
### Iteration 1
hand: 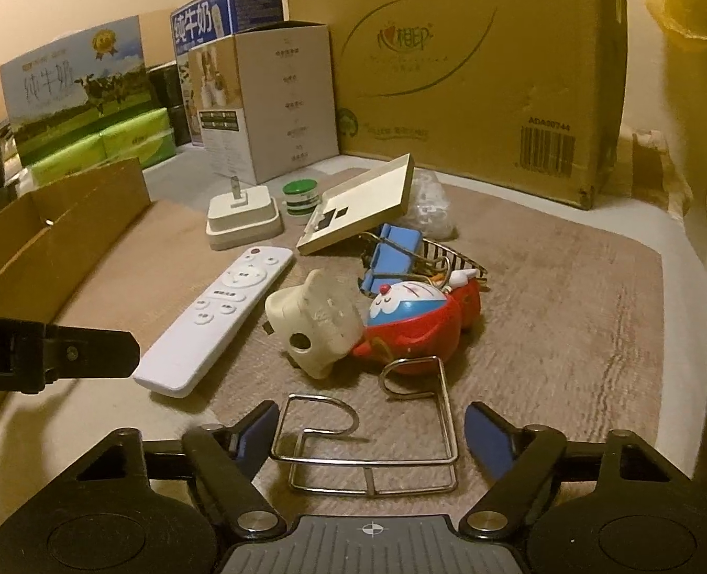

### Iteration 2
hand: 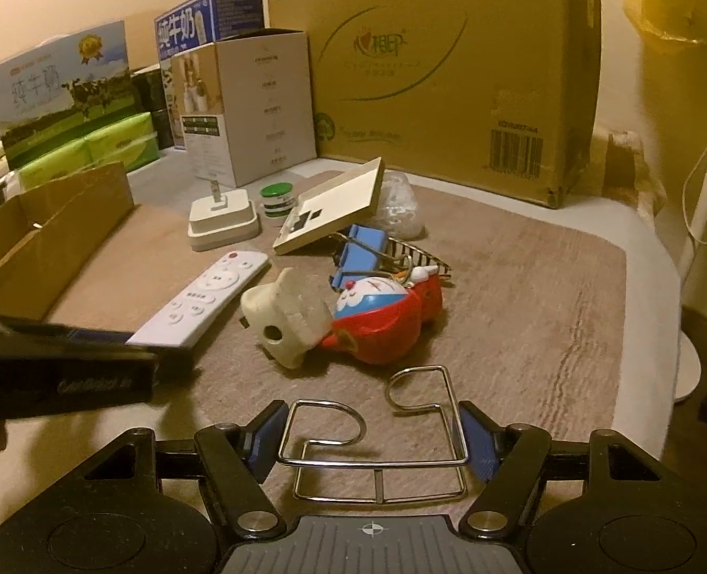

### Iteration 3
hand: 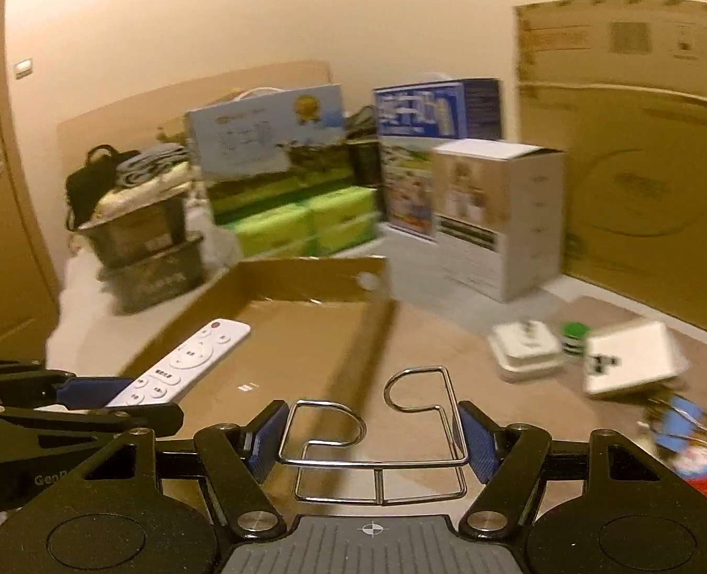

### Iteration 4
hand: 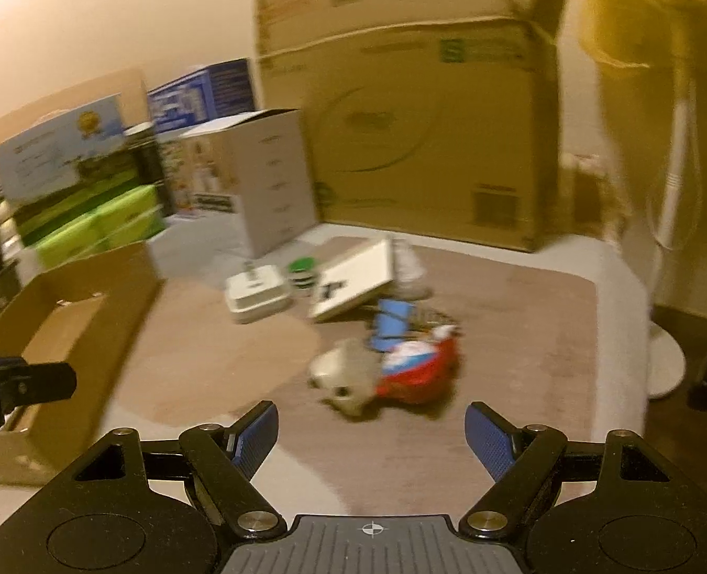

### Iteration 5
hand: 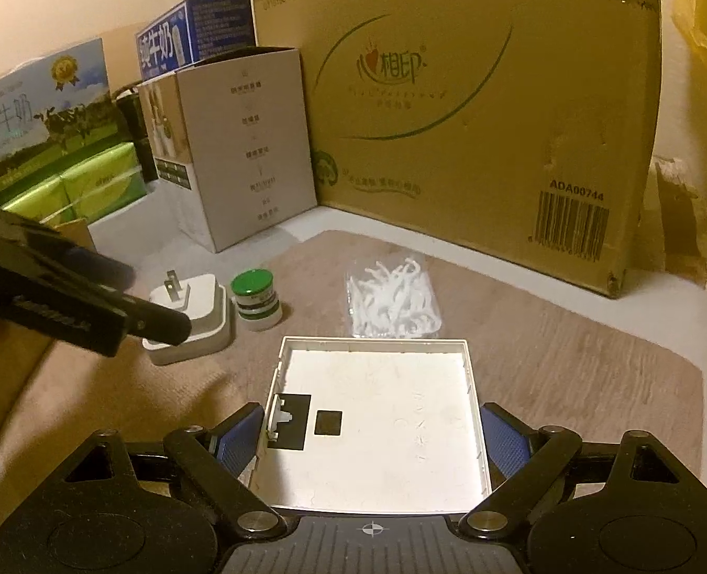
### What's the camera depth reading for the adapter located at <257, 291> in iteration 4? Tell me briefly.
0.385 metres from the camera.

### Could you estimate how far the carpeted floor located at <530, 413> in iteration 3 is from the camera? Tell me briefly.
0.299 metres, roughly.

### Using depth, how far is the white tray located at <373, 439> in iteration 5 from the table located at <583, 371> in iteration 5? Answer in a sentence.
I'd say 0.146 metres.

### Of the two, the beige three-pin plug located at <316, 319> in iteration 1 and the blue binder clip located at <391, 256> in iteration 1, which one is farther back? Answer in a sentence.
It's the blue binder clip.

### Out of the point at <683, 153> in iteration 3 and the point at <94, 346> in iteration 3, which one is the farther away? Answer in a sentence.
I think the point at <94, 346> in iteration 3.

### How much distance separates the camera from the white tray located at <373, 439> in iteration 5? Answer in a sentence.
I'd say 0.133 metres.

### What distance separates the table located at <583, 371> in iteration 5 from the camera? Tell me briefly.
Looks like 0.200 metres.

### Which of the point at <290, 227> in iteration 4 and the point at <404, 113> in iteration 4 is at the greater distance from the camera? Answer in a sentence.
The point at <290, 227> in iteration 4 is further.

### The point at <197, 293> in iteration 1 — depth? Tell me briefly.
Estimated at 0.264 metres.

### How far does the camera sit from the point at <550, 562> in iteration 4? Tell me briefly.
About 0.041 metres from the camera.

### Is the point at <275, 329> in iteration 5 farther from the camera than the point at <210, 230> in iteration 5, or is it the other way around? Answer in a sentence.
The point at <210, 230> in iteration 5 lies farther out.

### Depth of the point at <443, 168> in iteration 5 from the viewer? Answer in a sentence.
The point at <443, 168> in iteration 5 sits about 0.304 metres away.

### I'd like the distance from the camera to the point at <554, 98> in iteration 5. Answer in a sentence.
The depth is 0.212 metres.

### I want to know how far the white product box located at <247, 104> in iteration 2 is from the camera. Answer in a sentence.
The depth is 0.408 metres.

